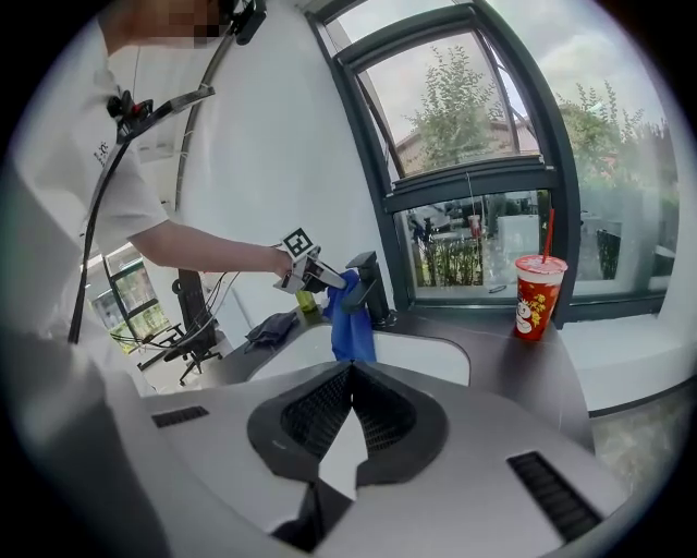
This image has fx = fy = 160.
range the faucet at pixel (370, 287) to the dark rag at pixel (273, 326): 34.0cm.
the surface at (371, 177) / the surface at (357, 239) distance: 27.7cm.
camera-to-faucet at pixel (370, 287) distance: 34.9cm.
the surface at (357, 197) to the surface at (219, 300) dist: 169.6cm.
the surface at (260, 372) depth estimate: 35.3cm.
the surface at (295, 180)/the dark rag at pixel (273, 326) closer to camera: The dark rag at pixel (273, 326).
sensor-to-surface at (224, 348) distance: 186.7cm.
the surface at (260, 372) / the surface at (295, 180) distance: 69.4cm.
